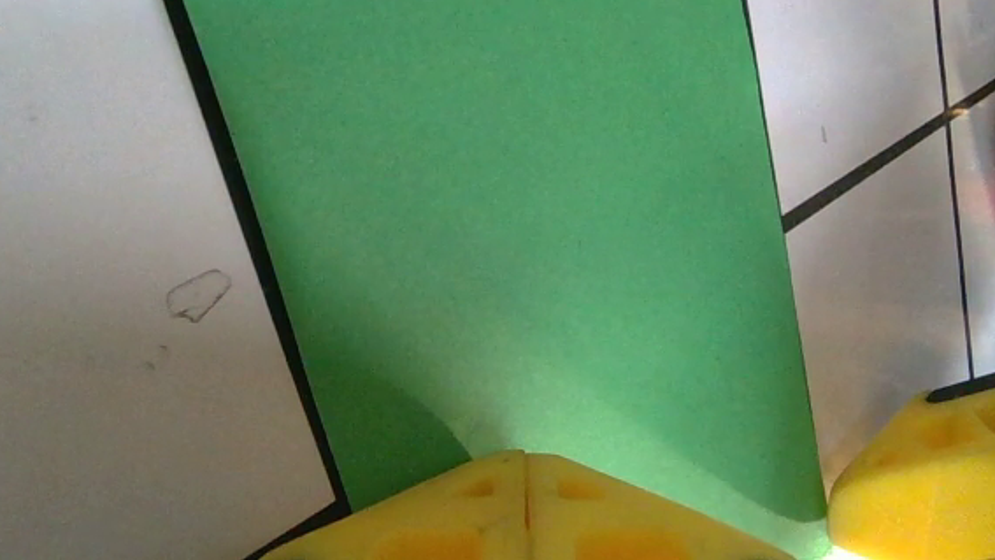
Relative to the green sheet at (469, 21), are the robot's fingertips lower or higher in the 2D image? lower
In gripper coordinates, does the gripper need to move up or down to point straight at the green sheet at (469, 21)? up
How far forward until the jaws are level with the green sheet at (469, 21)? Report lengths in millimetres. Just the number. 24
